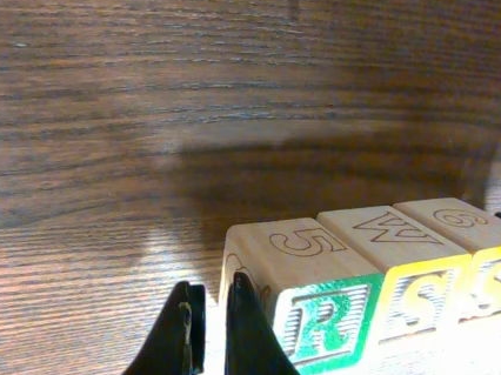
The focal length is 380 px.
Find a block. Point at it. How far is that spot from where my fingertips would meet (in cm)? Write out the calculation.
Where the fingertips would meet: pixel (197, 301), depth: about 9.5 cm
Block: pixel (316, 282), depth: about 8.7 cm
Ahead = object depth - fingertip depth = 8.7 - 9.5 = -0.8 cm
Right of the fingertips: about 2.7 cm
Down from the fingertips: about -0.7 cm
Straight-line distance = sqrt(ahead^2 + right^2 + down^2) = sqrt((-0.8)^2 + 2.7^2 + (-0.7)^2) = 2.9 cm
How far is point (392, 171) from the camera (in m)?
0.126
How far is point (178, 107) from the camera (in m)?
0.095
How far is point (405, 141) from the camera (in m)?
0.123
